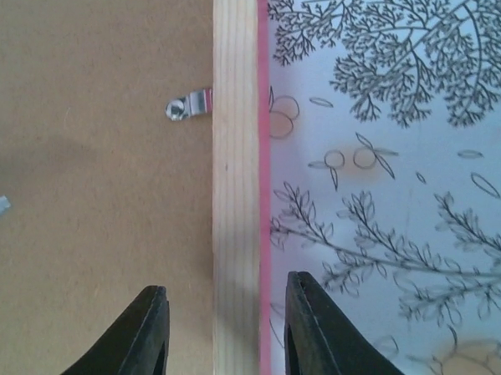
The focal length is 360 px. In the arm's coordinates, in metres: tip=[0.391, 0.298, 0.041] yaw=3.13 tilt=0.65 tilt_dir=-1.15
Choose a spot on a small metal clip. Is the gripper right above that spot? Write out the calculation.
Small metal clip: pixel (191, 105)
Spot straight below the gripper: (226, 295)
Error right in the picture ≈ -0.012 m
Error up in the picture ≈ 0.062 m
Picture right, in the arm's axes = (cos(yaw), sin(yaw)) = (cos(3.13), sin(3.13)) = (-1.000, 0.012)
Picture up, in the arm's axes = (-sin(yaw), cos(yaw)) = (-0.012, -1.000)
Move = error right × picture right + error up × picture up = -0.012 × (-1.000, 0.012) + 0.062 × (-0.012, -1.000) = (0.011, -0.062) m
New position = tip + move = (0.391, 0.298) + (0.011, -0.062) = (0.402, 0.236) m
Length of the move = √(0.011² + (-0.062)²) = 0.063 m
Lined up (within 0.02 m)? 0.063 ≥ 0.02, so no
